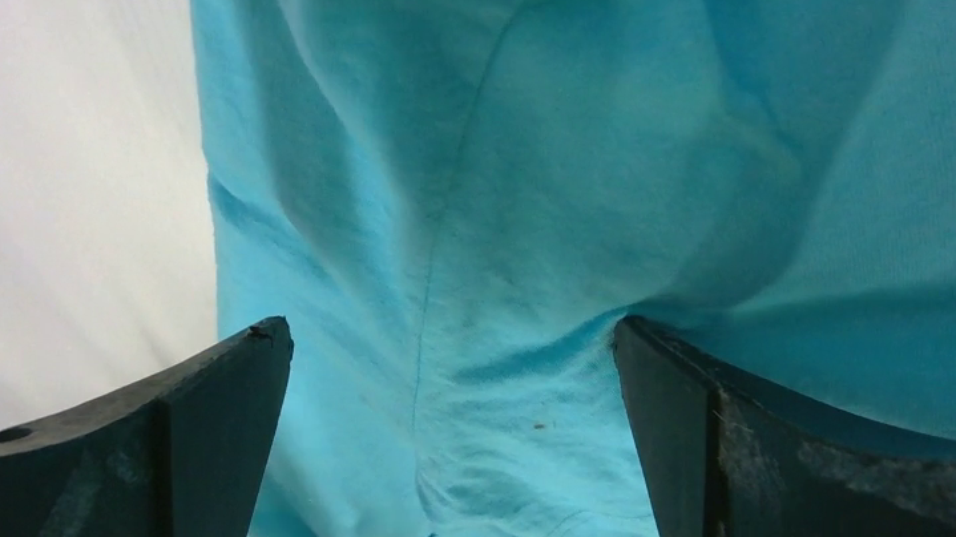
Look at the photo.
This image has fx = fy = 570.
range to the cloth near (x=485, y=230) from gripper tips (mm) ... 30
